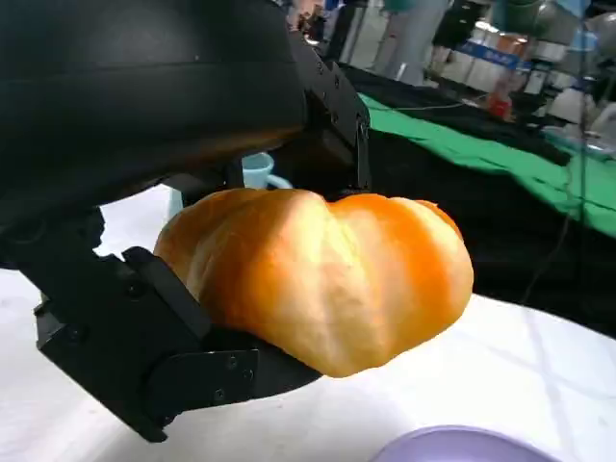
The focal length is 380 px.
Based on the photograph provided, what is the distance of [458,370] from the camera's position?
11.95 inches

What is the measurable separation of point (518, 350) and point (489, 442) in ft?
0.54

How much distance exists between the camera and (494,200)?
0.60 meters

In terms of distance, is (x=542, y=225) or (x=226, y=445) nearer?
(x=226, y=445)

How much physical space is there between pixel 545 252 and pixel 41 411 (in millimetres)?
662

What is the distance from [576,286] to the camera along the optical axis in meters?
0.60

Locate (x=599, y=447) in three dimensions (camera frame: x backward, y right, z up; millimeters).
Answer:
(-272, 207, -156)

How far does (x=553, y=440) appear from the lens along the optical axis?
26.5 centimetres

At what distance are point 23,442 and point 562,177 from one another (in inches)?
31.34

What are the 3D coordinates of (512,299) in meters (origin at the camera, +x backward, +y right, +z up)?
(-0.639, 0.338, -0.115)

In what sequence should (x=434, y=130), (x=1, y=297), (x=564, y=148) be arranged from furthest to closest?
1. (x=564, y=148)
2. (x=434, y=130)
3. (x=1, y=297)

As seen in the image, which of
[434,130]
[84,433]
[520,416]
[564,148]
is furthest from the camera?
[564,148]

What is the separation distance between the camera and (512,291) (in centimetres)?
63.2

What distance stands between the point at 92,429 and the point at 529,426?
0.28 meters

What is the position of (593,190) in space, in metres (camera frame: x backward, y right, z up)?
(-0.669, 0.500, 0.076)

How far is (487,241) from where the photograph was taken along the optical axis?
0.62 meters

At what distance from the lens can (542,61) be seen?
83.9 cm

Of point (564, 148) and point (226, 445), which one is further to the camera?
point (564, 148)

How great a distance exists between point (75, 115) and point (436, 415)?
0.27 metres

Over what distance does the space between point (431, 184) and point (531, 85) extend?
516 millimetres

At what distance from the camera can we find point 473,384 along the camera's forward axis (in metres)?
0.29

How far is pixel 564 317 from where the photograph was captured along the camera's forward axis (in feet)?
2.04

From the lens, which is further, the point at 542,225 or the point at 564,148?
the point at 564,148
